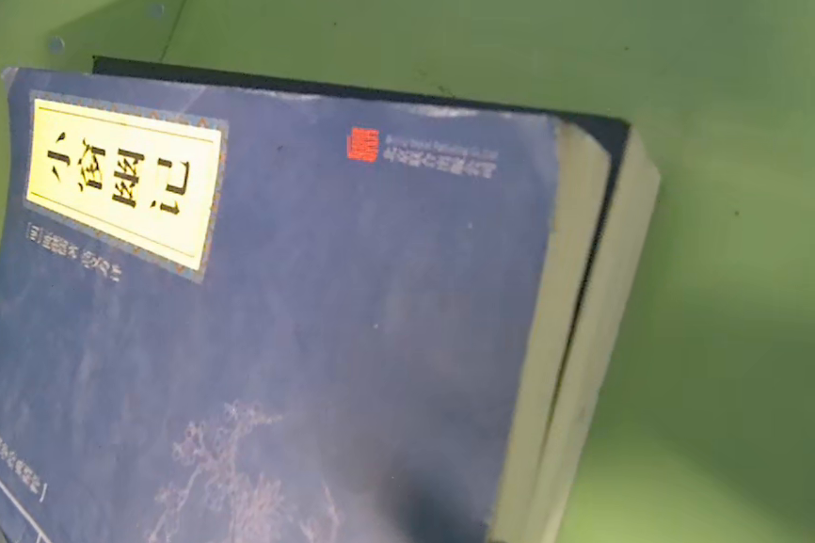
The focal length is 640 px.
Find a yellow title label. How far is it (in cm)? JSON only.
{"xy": [123, 172], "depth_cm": 17.6}
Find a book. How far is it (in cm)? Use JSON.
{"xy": [286, 368], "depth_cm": 12.8}
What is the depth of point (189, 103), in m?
0.159
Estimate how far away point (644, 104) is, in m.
0.137
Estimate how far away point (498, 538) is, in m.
0.098
